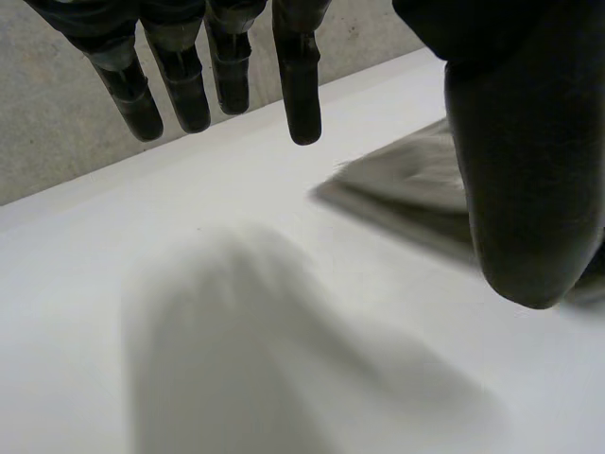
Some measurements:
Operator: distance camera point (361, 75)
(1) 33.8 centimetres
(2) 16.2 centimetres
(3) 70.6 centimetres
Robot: 3
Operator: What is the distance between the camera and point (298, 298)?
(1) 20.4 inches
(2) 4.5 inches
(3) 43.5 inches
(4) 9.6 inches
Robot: 4
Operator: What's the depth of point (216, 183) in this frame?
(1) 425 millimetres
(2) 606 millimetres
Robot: 1
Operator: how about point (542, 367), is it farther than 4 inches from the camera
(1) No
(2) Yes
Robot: 2
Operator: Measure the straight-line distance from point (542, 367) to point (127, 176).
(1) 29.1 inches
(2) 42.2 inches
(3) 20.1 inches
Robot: 3
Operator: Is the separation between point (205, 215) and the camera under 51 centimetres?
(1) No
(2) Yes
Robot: 2
